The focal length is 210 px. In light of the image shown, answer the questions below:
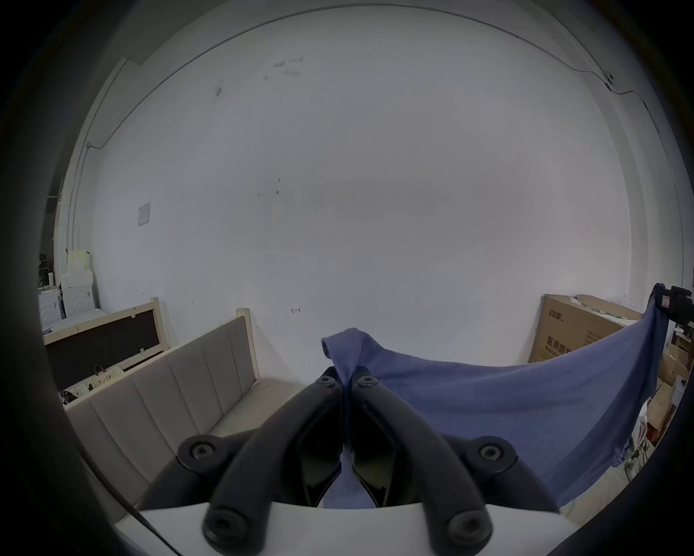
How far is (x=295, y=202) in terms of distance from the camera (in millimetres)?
855

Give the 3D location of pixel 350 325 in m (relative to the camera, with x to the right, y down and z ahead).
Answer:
(0.015, 0.208, 0.896)

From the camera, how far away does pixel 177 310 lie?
3.445ft

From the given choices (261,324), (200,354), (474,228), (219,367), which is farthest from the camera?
(261,324)

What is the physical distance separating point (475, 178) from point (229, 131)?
51.47 inches

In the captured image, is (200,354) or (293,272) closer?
(200,354)

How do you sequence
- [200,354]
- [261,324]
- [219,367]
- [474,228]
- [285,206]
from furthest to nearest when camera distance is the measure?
[261,324], [285,206], [474,228], [219,367], [200,354]

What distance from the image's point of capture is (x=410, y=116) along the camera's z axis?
0.719 m

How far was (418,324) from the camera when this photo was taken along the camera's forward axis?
2.798 feet

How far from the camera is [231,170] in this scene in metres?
0.875

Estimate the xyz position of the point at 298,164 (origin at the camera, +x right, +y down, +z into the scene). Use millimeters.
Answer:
(-224, -524, 827)

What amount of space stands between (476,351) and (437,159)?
0.905 meters

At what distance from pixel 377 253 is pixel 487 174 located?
0.641 m

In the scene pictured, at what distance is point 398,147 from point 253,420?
130.8cm

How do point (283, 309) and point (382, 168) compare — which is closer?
point (382, 168)

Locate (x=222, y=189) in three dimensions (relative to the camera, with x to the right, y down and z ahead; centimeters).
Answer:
(-66.6, -47.4, 89.6)

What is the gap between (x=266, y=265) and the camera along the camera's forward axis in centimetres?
91.4

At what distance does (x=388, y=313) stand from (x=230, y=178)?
3.425 feet

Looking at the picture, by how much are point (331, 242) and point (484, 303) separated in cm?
74.4

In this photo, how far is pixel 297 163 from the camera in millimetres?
828

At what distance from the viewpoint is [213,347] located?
670 mm

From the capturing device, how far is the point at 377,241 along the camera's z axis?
0.831 m

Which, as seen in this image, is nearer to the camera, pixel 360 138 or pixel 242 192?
pixel 360 138
